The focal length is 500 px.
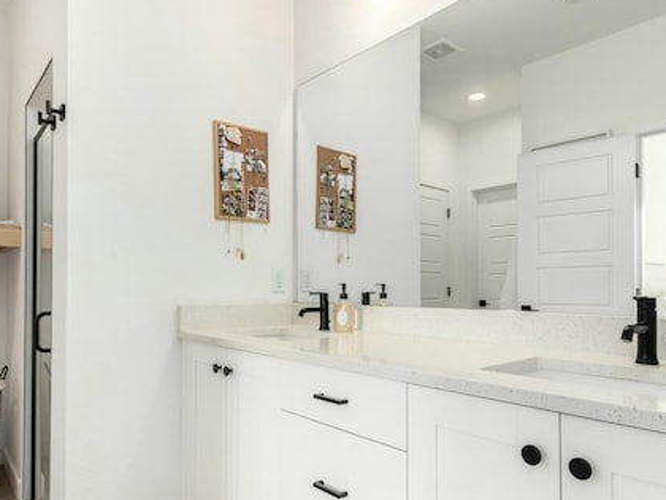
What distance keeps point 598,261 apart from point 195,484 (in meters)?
1.61

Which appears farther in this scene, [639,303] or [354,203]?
[354,203]

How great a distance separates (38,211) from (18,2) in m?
1.33

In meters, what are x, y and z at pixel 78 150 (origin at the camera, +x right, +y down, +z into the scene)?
(-0.90, -0.35, 1.83)

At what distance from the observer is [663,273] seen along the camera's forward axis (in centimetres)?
125

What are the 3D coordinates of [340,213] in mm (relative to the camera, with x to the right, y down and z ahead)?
(35, -162, 2295)

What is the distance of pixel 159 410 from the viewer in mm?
1961

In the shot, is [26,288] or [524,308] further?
[26,288]

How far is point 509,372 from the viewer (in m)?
1.23

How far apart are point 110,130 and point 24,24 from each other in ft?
4.15

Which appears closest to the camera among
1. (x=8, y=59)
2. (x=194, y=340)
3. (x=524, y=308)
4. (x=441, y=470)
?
(x=441, y=470)

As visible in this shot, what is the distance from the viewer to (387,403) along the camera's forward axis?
1145mm

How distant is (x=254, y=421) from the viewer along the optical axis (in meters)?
1.58

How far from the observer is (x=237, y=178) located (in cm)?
222

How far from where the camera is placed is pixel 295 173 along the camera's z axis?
2429 mm

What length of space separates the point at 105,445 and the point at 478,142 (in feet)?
5.62

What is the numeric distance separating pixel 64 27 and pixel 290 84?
0.97 m

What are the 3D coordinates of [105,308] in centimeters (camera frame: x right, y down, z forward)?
(-83, 22, 185)

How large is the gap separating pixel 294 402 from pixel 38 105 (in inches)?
76.8

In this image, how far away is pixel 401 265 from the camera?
2038 mm

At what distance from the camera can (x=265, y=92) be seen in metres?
2.37

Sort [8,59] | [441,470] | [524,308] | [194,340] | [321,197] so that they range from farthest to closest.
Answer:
1. [8,59]
2. [321,197]
3. [194,340]
4. [524,308]
5. [441,470]
